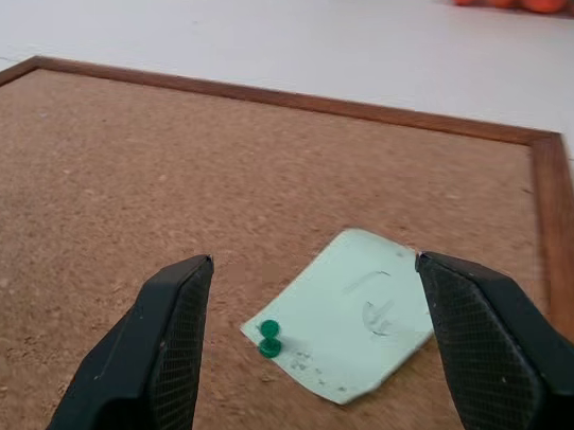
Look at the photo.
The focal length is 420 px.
How far from the camera would you say the green note at (x=354, y=314) is? I need it in cm. Format: JSON
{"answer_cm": 15}
Depth to pixel (x=46, y=230), please. I need it in cm. Format: JSON
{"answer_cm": 18}
Okay, the green pushpin at (x=270, y=338) versus pixel (x=466, y=409): which one's closer to the camera? Format: JSON
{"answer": "pixel (x=466, y=409)"}
If I drew a straight line from pixel (x=319, y=268) to pixel (x=354, y=187), how long would it be? I need it in cm. Format: JSON
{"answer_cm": 6}
Is it the case that pixel (x=50, y=377) is closer to the camera than pixel (x=489, y=363)? Format: JSON
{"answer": false}
Tell me how far it is between the green note at (x=354, y=314) and pixel (x=50, y=377). I need it in cm. Format: JSON
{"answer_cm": 10}
Judging from the image, how far is the green pushpin at (x=270, y=338) from pixel (x=466, y=409)? I need it in cm. Format: JSON
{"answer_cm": 7}
